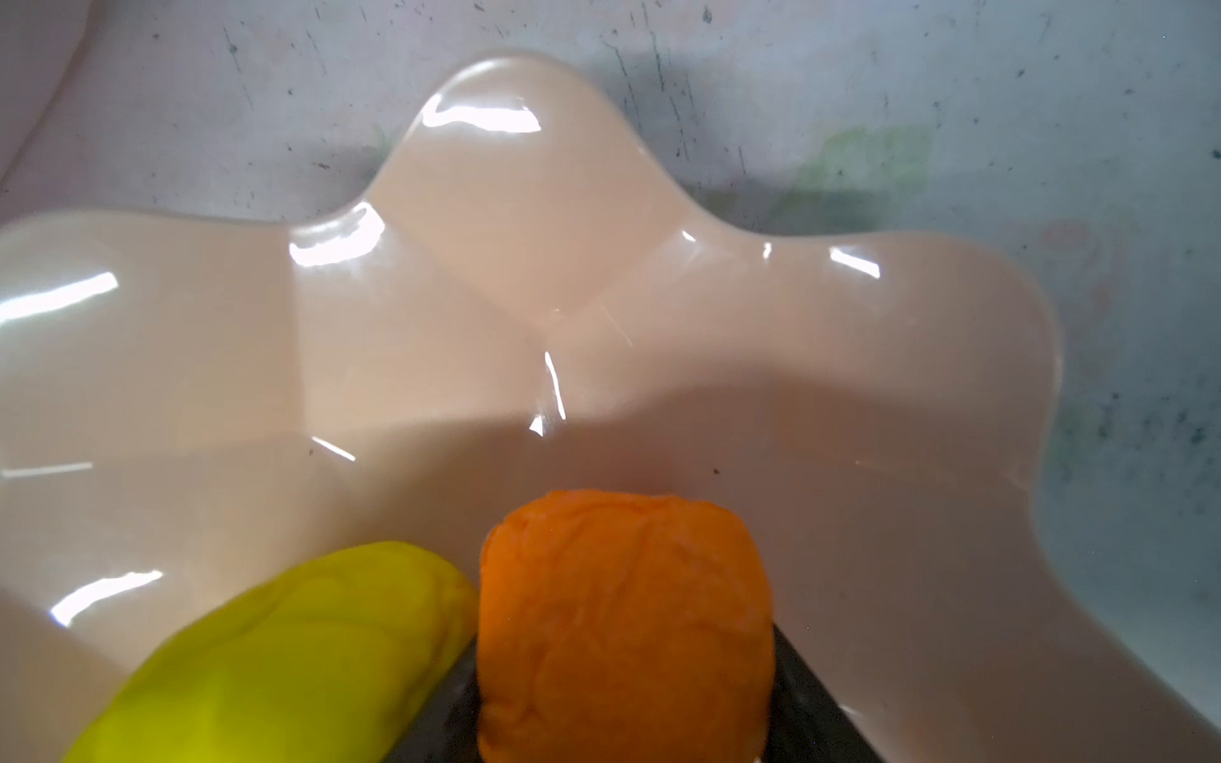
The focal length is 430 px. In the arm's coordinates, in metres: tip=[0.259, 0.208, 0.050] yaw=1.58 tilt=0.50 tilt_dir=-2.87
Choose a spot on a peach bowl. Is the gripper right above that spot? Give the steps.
Peach bowl: at (529, 264)
Going straight down, the gripper lands at: (633, 570)
Error right in the image ≈ -0.026 m
Error up in the image ≈ 0.082 m
Image right, in the arm's axes = (cos(yaw), sin(yaw)) = (cos(1.58), sin(1.58)) = (-0.009, 1.000)
Image up, in the arm's axes = (-sin(yaw), cos(yaw)) = (-1.000, -0.009)
Move = error right × image right + error up × image up = -0.026 × (-0.009, 1.000) + 0.082 × (-1.000, -0.009) = (-0.082, -0.027) m
New position = tip + move = (0.259, 0.208) + (-0.082, -0.027) = (0.177, 0.181) m
Distance to move = √((-0.082)² + (-0.027)²) = 0.086 m
Lined up (within 0.02 m)? 0.086 ≥ 0.02, so no
